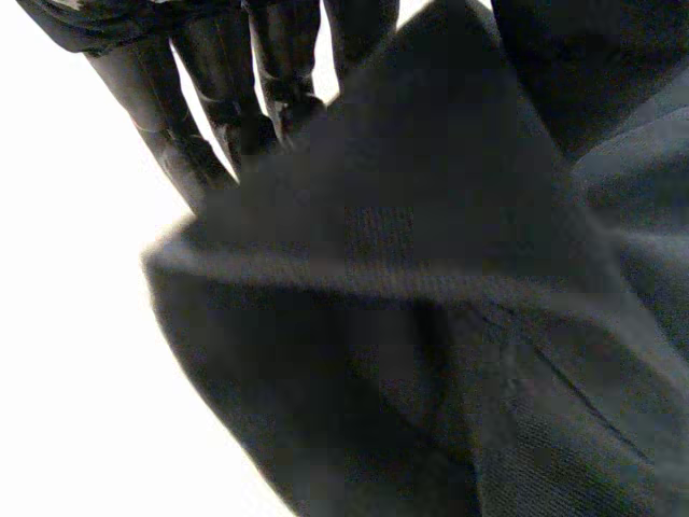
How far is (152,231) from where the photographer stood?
53.0 centimetres

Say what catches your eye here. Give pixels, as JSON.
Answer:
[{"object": "dark cloth", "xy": [431, 323]}]

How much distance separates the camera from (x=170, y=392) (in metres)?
0.518

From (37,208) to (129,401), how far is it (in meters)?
0.260

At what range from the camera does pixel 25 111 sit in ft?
1.688

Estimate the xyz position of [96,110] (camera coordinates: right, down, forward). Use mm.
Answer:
(-315, -192, 529)

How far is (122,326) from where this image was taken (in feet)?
1.691

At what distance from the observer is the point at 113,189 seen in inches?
20.69

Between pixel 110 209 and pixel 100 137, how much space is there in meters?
0.093

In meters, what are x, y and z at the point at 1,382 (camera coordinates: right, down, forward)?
(-0.398, 0.140, 0.485)

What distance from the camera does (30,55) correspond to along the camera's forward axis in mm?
520

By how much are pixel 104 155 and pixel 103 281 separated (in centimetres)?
15.8

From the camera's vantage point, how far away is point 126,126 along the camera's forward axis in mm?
537

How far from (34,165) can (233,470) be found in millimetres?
447

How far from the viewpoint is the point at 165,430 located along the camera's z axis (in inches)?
20.19
